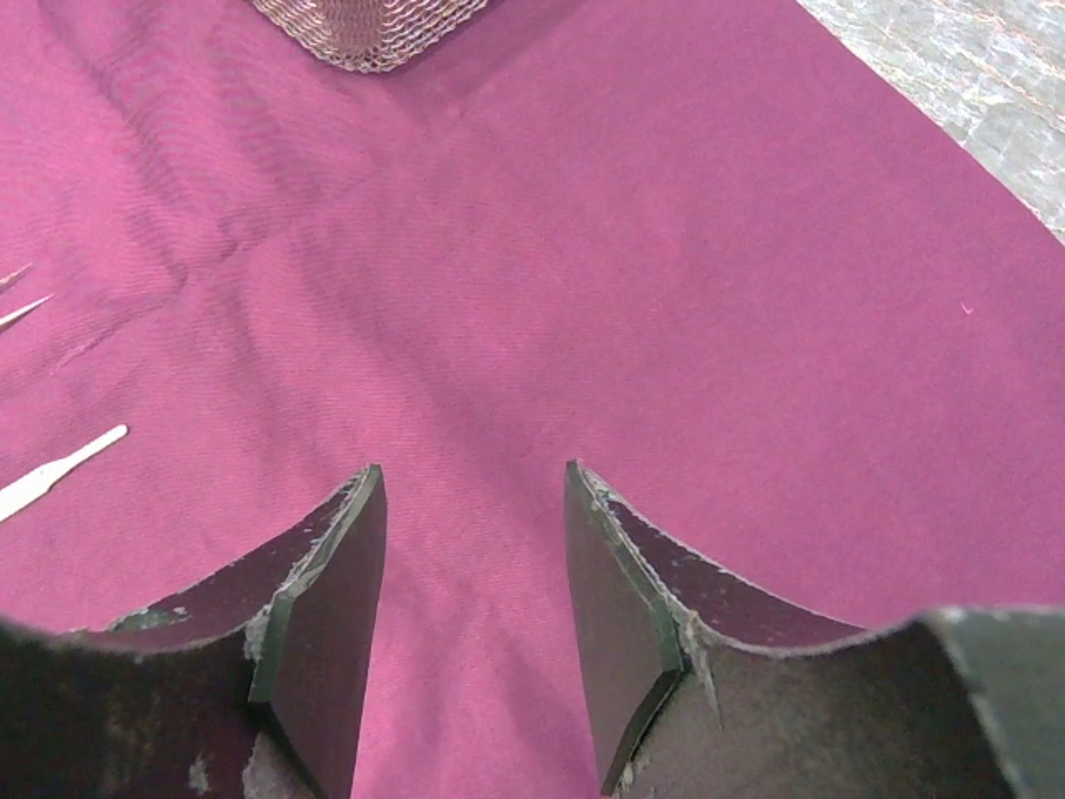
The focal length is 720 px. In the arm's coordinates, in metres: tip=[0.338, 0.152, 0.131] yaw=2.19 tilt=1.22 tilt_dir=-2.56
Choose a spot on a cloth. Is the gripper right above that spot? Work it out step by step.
Cloth: at (614, 242)
Going straight down, the gripper lands at: (448, 554)
Error right in the picture: about 0.069 m
Error up in the picture: about 0.131 m
Picture right, in the arm's axes = (cos(yaw), sin(yaw)) = (cos(2.19), sin(2.19)) = (-0.580, 0.814)
Picture up, in the arm's axes = (-sin(yaw), cos(yaw)) = (-0.814, -0.580)
Move = error right * picture right + error up * picture up = 0.069 * (-0.580, 0.814) + 0.131 * (-0.814, -0.580) = (-0.147, -0.020) m
Goal = tip + move = (0.338, 0.152) + (-0.147, -0.020) = (0.191, 0.132) m
Length of the move = sqrt((-0.147)^2 + (-0.020)^2) = 0.148 m
Lined up (within 0.02 m)? 0.148 >= 0.02, so no
